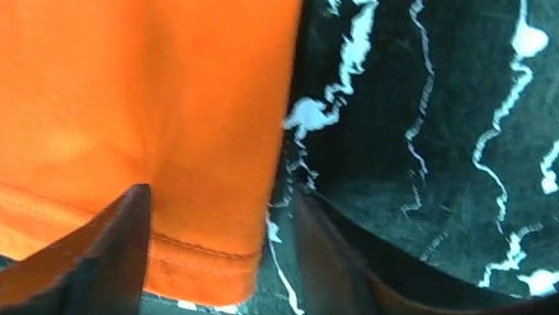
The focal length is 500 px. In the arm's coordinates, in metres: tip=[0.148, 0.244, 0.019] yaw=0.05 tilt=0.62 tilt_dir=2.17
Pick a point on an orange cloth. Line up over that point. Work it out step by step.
Orange cloth: pixel (62, 0)
Going straight down, the gripper lands at: (218, 198)
Gap right in the image: about -0.048 m
Gap up in the image: about 0.056 m
Image right, in the arm's axes = (cos(yaw), sin(yaw)) = (cos(0.05), sin(0.05)) = (0.999, 0.050)
Image up, in the arm's axes = (-sin(yaw), cos(yaw)) = (-0.050, 0.999)
Move = gap right * image right + gap up * image up = -0.048 * (0.999, 0.050) + 0.056 * (-0.050, 0.999) = (-0.051, 0.054) m
Target = tip + move = (0.148, 0.244) + (-0.051, 0.054) = (0.097, 0.298) m
Distance to move = sqrt((-0.051)^2 + 0.054^2) = 0.074 m
Lined up already (within 0.02 m)? 0.074 >= 0.02, so no
